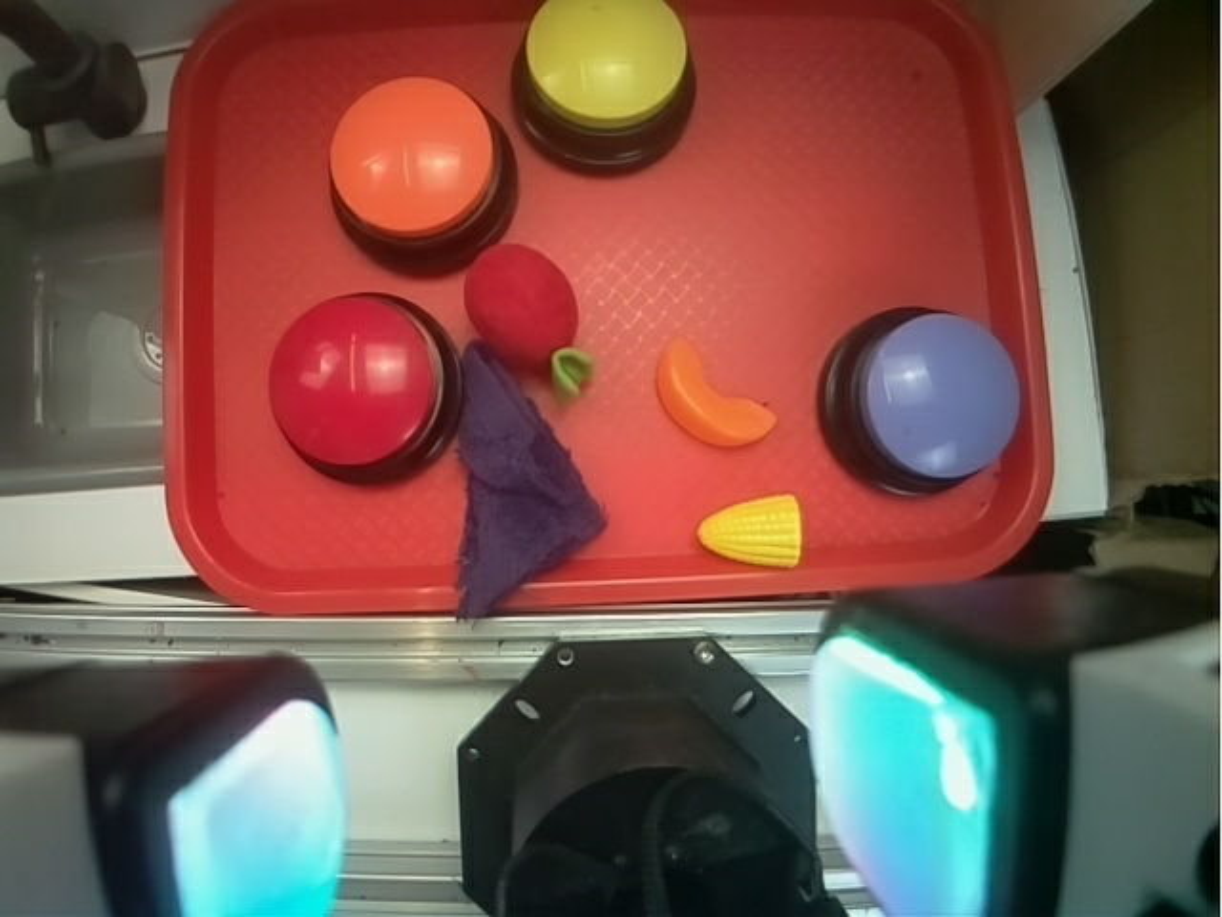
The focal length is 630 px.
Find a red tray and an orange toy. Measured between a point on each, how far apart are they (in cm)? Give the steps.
Red tray: at (881, 117), depth ≈ 29.8 cm
Orange toy: at (709, 398), depth ≈ 28.2 cm
Offset across the image ≈ 16.8 cm
Depth offset = 29.8 - 28.2 = 1.6 cm
Straight-line distance = sqrt(offset across the image^2 + depth offset^2) = sqrt(16.8^2 + 1.6^2) = 16.9 cm
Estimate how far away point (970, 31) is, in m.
0.29
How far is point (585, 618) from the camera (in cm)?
28.3
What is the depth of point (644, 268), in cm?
29.4
